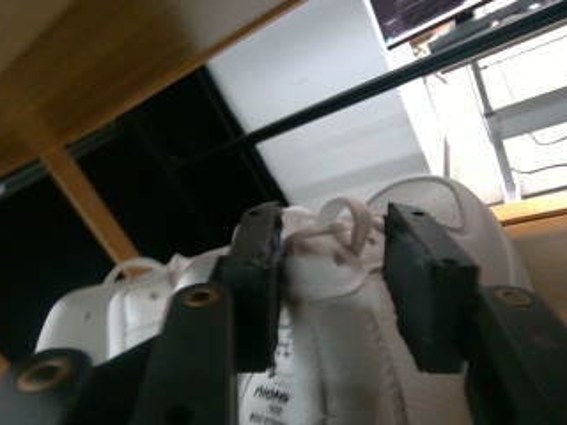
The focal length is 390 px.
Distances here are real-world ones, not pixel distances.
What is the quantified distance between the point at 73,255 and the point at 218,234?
570 mm

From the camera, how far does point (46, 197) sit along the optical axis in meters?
1.15

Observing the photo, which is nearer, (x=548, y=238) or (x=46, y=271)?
(x=548, y=238)

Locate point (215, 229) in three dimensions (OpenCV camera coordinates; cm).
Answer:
(-28.1, 7.0, 161.6)

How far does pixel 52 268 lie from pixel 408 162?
1393 millimetres

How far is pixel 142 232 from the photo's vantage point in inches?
55.74

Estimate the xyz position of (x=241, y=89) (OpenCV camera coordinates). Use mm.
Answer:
(-173, -518, 1629)

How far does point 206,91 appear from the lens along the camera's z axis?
1640 millimetres

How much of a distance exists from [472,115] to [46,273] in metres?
2.48

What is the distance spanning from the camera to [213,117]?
1660 mm

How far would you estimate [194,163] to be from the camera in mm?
1513

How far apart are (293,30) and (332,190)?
753mm

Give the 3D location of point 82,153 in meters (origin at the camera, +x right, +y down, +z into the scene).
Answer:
(-0.664, -0.197, 1.300)

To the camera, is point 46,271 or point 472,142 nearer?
point 46,271

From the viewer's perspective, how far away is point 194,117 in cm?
159.5

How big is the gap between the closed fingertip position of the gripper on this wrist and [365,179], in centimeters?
173.6

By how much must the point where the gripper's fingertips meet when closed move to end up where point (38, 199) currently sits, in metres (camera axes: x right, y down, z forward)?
(-0.714, -0.044, 1.016)

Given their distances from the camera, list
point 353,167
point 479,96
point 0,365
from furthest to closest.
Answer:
point 353,167
point 479,96
point 0,365

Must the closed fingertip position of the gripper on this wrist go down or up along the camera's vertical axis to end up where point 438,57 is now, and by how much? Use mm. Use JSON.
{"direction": "up", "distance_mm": 389}

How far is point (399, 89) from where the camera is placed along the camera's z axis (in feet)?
5.10

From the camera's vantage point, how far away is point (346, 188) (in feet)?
6.09

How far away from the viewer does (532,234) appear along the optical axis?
8.93 inches

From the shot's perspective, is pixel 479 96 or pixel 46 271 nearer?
pixel 46 271

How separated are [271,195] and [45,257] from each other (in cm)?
103.2

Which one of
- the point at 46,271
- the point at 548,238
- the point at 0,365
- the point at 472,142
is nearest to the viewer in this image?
the point at 548,238

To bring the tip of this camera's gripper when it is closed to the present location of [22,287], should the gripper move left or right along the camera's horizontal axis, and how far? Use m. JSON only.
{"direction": "left", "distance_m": 0.726}

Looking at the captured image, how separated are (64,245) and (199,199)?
533mm
